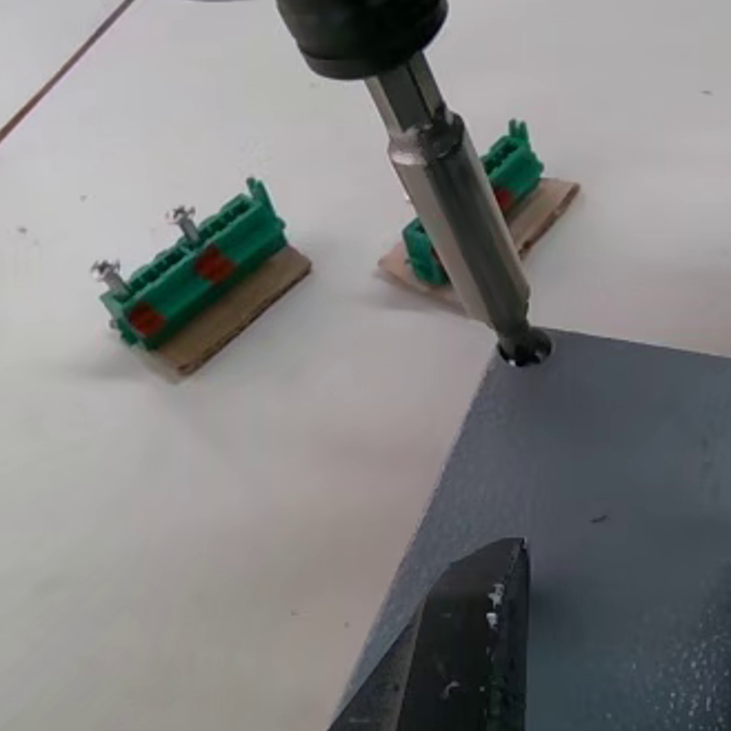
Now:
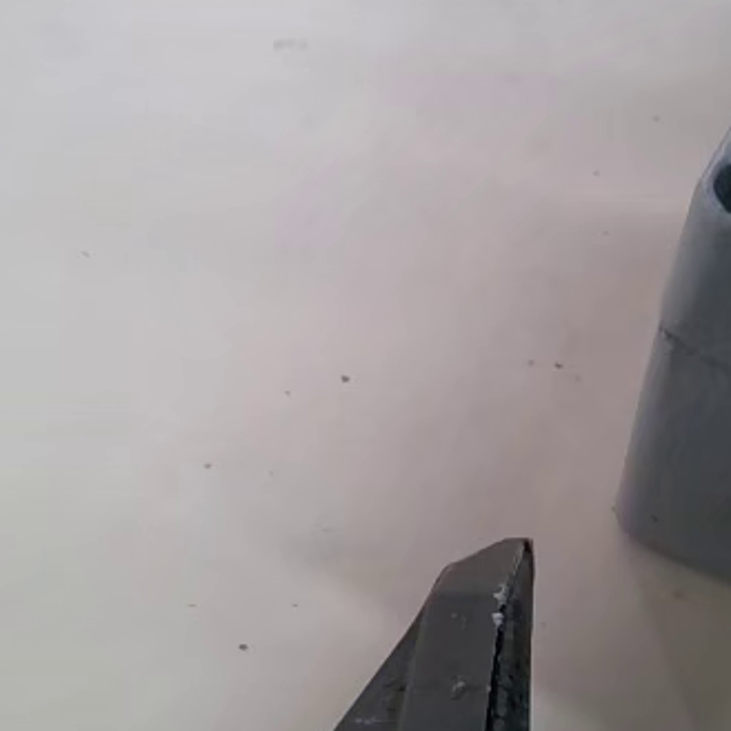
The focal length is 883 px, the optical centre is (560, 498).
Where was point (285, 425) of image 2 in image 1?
out of view
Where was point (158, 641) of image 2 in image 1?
out of view
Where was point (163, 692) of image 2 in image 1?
out of view
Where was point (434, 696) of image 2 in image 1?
on the gripper
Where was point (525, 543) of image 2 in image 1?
on the gripper
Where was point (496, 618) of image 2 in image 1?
on the gripper
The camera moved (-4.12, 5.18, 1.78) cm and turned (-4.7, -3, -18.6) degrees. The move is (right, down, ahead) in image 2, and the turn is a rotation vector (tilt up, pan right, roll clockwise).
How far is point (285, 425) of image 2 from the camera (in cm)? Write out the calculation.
Match in image 1: out of view, so can't triangulate
Depth by eye ≈ 12.8 cm
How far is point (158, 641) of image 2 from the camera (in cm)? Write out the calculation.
Match in image 1: out of view, so can't triangulate
Depth by eye ≈ 11.1 cm
